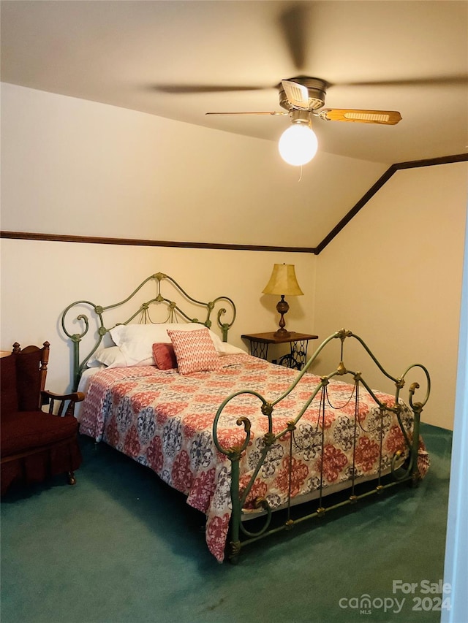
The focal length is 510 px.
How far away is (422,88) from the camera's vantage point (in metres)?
2.73

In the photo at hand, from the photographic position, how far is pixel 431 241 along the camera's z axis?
15.2 ft

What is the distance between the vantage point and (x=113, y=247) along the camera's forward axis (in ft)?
14.1

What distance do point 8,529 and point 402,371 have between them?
366 centimetres

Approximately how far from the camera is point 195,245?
15.8 feet

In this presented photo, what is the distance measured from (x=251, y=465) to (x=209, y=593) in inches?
24.1

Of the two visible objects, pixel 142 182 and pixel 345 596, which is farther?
pixel 142 182

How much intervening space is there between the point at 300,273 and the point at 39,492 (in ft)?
11.7

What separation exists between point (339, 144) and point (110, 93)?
74.6 inches

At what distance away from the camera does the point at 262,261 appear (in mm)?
5367

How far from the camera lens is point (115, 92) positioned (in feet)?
9.64

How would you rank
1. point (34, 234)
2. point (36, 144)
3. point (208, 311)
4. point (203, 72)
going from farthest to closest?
point (208, 311), point (34, 234), point (36, 144), point (203, 72)

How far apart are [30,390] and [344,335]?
2165 mm

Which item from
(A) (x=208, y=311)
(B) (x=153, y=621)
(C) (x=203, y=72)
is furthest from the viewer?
(A) (x=208, y=311)

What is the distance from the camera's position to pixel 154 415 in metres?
3.12

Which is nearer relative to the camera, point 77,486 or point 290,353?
point 77,486

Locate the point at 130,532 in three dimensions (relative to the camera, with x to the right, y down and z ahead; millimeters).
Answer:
(-565, 1209, 2760)

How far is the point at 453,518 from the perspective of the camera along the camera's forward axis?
35.0 inches

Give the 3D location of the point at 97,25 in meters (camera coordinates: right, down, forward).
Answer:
(-0.55, -1.16, 2.05)

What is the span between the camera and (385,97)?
2.91 m

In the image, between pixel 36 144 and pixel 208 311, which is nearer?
pixel 36 144

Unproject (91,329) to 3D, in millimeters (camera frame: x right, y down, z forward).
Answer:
(-1200, 154, 4246)

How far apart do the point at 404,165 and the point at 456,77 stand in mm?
2282
